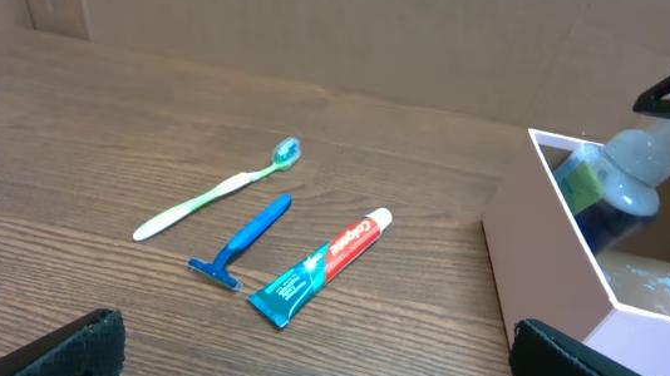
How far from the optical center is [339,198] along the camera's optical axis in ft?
1.301

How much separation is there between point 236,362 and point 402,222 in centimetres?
19.9

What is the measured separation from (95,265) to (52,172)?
0.132 m

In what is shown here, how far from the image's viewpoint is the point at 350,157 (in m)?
0.463

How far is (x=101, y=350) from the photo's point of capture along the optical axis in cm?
8.4

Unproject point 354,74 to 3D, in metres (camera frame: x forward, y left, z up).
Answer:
(0.596, -0.028, 0.165)

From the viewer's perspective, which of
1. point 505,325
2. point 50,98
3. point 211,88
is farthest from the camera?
point 211,88

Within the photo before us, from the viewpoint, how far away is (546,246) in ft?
0.893

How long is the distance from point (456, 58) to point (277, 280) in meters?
0.421

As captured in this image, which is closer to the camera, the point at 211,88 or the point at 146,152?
the point at 146,152

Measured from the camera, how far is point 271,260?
318 millimetres

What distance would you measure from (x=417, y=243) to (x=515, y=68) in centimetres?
33.9

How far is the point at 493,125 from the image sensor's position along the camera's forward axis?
59.2 centimetres

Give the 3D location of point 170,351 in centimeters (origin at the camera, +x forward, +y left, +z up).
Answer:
(24.3, 10.1, -10.0)

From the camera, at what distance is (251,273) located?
303 mm

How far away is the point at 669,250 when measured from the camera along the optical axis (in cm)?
39.0

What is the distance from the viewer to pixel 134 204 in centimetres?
34.1

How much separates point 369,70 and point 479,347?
1.365 feet

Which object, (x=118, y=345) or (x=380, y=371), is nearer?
(x=118, y=345)

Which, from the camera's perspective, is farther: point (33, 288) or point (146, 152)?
point (146, 152)

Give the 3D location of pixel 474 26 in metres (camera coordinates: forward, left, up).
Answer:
(0.539, -0.182, 0.210)

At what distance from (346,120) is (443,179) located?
15.1 centimetres

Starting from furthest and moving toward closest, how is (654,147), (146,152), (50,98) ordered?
1. (50,98)
2. (146,152)
3. (654,147)
